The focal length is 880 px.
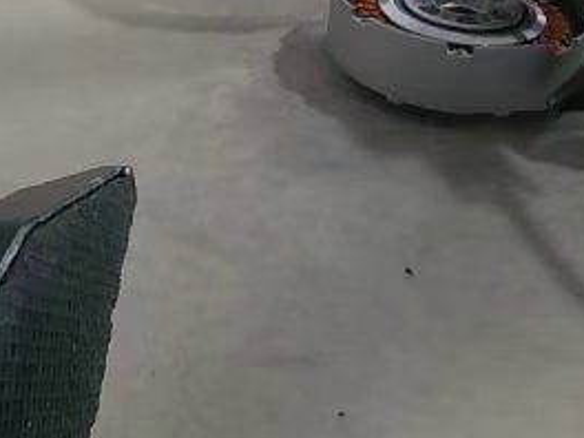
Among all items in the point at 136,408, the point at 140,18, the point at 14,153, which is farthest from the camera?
the point at 140,18

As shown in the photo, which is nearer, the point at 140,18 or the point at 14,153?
the point at 14,153

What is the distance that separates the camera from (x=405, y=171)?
0.253m

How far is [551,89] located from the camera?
27.3 centimetres

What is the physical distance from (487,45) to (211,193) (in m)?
0.102

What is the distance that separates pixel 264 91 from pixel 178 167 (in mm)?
51

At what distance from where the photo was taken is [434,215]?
0.236m

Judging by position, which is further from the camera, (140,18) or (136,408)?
(140,18)

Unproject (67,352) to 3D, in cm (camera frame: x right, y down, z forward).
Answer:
(-2.1, 1.2, 8.6)

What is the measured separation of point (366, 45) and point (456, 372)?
122 millimetres

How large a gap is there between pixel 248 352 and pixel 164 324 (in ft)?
0.068

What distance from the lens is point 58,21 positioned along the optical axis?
323 millimetres

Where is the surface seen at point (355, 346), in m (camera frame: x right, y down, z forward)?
(0.014, 0.028, 0.198)

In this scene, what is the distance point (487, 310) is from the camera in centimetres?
20.9

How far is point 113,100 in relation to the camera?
0.279 meters

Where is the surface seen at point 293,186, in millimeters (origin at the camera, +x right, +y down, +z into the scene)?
(1, -9, 244)

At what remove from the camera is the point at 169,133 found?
26.4cm

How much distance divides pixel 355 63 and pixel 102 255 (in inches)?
7.85

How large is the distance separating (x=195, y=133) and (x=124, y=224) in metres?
0.162

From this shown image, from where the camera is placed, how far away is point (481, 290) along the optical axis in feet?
0.703

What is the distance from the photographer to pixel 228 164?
25.2cm

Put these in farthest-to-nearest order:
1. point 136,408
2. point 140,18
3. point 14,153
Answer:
point 140,18 > point 14,153 > point 136,408

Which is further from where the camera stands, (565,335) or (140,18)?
(140,18)
